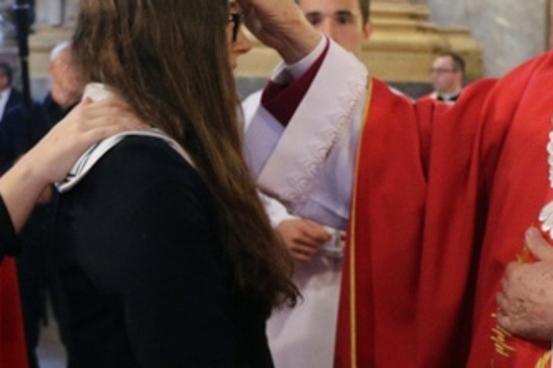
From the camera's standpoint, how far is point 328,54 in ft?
8.16

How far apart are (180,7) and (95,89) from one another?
0.16 meters

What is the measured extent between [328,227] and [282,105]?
1.18 ft

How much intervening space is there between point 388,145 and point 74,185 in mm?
815

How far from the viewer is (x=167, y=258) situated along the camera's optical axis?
67.1 inches

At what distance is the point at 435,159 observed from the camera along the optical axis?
96.4 inches

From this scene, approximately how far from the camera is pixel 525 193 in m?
2.27

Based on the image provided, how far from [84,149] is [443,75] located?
4.70 m

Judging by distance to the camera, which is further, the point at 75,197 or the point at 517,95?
the point at 517,95

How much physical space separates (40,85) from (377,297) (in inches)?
193

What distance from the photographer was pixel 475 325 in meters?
2.33

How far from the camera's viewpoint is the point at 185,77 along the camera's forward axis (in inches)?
72.1

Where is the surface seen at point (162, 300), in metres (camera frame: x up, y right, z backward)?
(-0.15, -0.14, -1.70)

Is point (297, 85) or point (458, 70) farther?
point (458, 70)

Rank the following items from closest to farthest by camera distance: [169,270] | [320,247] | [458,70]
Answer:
[169,270] < [320,247] < [458,70]

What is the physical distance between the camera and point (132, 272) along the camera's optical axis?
1.70 metres

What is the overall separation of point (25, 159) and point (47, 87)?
524 cm

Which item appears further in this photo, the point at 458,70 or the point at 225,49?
the point at 458,70

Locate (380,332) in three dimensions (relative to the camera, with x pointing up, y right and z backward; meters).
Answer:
(-0.26, 0.18, -2.39)

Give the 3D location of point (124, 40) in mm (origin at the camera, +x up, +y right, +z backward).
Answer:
(198, -210, -1843)

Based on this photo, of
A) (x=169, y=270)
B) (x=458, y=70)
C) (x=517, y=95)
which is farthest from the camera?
(x=458, y=70)

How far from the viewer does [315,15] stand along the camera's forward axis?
3848 millimetres

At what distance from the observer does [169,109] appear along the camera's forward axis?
182 cm
